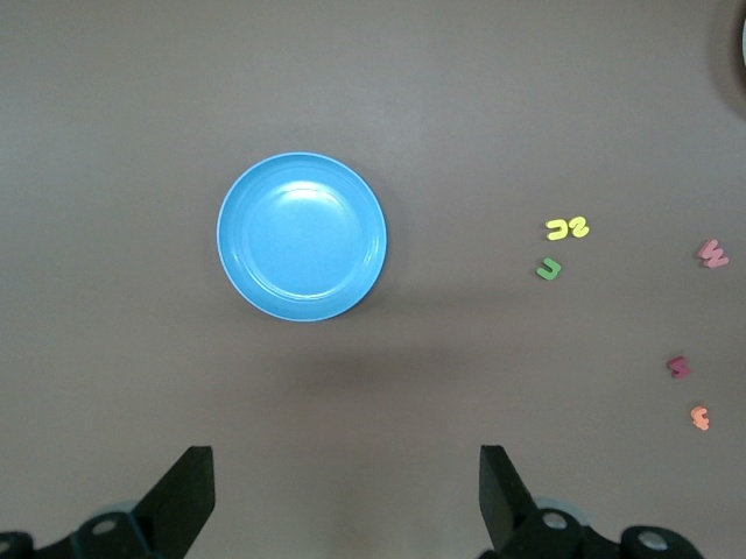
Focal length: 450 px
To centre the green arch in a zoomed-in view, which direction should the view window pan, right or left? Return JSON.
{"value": "right"}

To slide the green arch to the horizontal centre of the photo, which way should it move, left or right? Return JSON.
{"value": "left"}

